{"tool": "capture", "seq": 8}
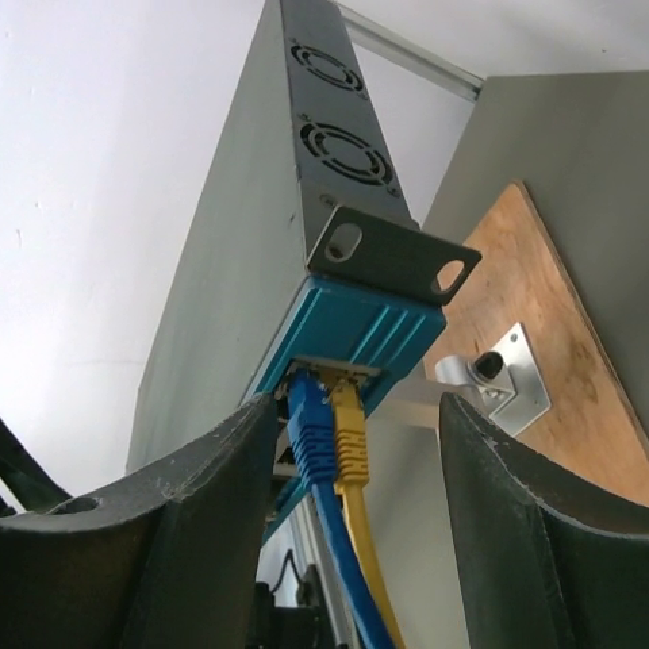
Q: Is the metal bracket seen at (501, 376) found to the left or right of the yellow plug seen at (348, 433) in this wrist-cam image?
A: right
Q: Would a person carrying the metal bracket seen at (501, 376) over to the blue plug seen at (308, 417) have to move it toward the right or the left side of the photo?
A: left
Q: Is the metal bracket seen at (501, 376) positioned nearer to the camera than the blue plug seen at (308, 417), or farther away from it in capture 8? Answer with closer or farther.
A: farther
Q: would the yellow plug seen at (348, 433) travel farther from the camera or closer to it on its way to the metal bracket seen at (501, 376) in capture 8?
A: farther
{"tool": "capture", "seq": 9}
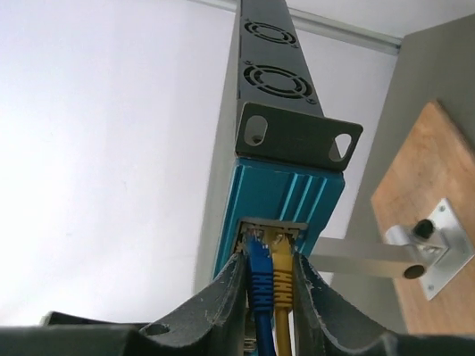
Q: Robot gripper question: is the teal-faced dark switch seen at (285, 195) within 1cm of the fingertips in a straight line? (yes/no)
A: no
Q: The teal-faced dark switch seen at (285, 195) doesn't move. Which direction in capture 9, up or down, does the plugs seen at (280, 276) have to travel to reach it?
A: up
